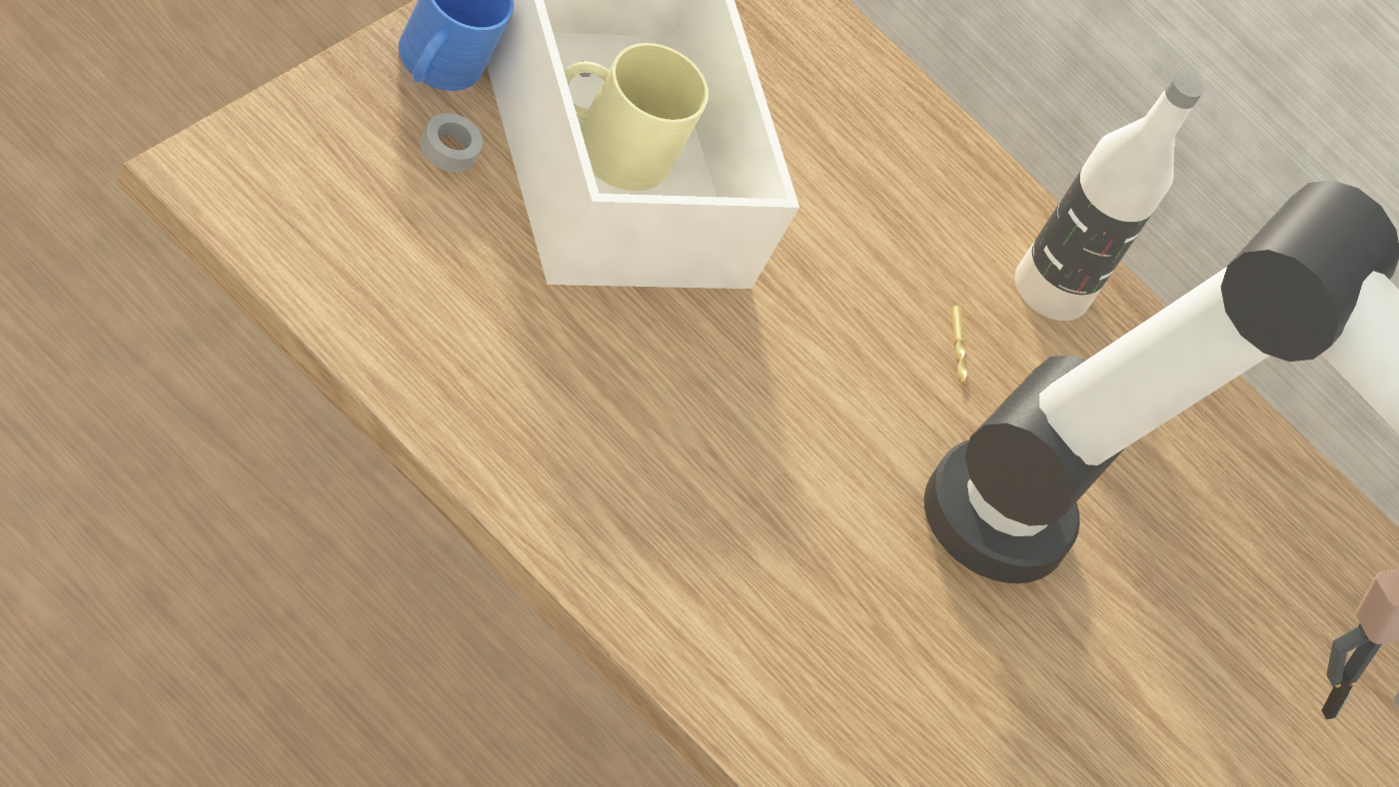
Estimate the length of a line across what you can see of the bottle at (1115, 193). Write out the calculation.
Physical size ≈ 7.6 cm
Endpoints: (1080, 169), (1150, 216)
Size in the image = √((1150 - 1080)² + (216 - 169)²) = 84 px
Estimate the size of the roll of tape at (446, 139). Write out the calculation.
Physical size ≈ 5.2 cm
Endpoints: (425, 129), (476, 155)
Size in the image = √((476 - 425)² + (155 - 129)²) = 57 px
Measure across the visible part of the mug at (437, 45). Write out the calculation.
Physical size ≈ 9.2 cm
Endpoints: (399, 45), (496, 45)
Size in the image = 496 - 399 = 97 px
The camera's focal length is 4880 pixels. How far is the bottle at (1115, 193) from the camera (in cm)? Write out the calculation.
Distance from the camera = focal length · physical size / size in the image = 4880 · 7.6 / 84 = 441.5 cm
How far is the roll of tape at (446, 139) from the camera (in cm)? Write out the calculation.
Distance from the camera = focal length · physical size / size in the image = 4880 · 5.2 / 57 = 445.2 cm
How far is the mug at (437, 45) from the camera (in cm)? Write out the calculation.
Distance from the camera = focal length · physical size / size in the image = 4880 · 9.2 / 97 = 462.8 cm
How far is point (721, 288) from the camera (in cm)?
438.7
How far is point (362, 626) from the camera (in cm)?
497.4
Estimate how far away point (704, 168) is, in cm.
446.5
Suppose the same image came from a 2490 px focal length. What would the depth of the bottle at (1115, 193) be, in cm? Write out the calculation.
Distance from the camera = focal length · physical size / size in the image = 2490 · 7.6 / 84 = 225.3 cm
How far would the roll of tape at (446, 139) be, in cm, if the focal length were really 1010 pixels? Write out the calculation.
Distance from the camera = focal length · physical size / size in the image = 1010 · 5.2 / 57 = 92.1 cm
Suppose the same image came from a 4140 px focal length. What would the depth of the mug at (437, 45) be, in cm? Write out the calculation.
Distance from the camera = focal length · physical size / size in the image = 4140 · 9.2 / 97 = 392.7 cm
